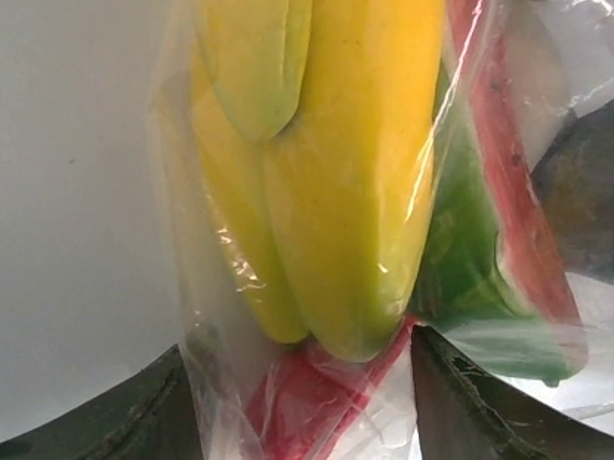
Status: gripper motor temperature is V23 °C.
what depth is point (602, 194) at
(Unit: centimeters) Roughly is fine.
18
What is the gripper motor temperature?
The gripper motor temperature is V23 °C.
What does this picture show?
It shows yellow banana-like items and a red and green item in clear plastic, with dark gripper fingers at the bottom.
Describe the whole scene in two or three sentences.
Long yellow pieces that look like bananas are inside clear plastic, next to a red and green item that looks like a watermelon slice. A dark object is partly visible at the right, and the background is pale grey and white. Two dark gripper fingers reach in from the bottom of the view.
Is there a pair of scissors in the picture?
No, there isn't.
In this picture, how far from the camera is point (372, 153)? (Unit: centimeters) Roughly is fine.
11
Okay, the yellow banana at (348, 135) versus point (74, 207): which one's closer to the camera?
yellow banana at (348, 135)
